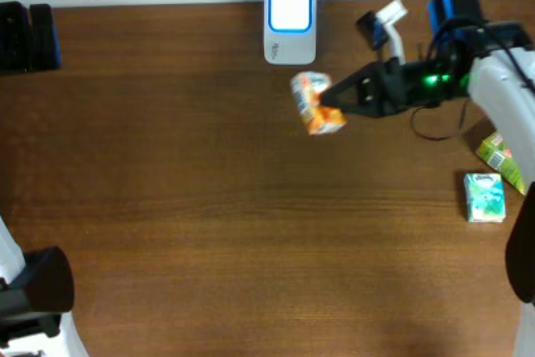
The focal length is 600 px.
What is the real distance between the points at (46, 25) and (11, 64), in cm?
5.4
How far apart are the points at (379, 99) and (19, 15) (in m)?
0.404
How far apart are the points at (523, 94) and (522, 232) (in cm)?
13.7
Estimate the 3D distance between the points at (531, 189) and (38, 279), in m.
0.415
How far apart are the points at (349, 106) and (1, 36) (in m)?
0.392
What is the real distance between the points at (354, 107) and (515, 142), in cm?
22.1
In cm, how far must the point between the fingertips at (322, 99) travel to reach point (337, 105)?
2.1
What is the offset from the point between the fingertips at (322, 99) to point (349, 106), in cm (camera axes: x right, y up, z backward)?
3.2, -1.0, 1.1
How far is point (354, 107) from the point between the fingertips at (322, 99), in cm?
4.2
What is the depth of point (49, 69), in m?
0.609
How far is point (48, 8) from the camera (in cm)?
61.0
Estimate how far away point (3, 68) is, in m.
0.586
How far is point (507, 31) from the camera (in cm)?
64.7
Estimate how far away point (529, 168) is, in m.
0.554
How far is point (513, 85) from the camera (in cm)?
59.4
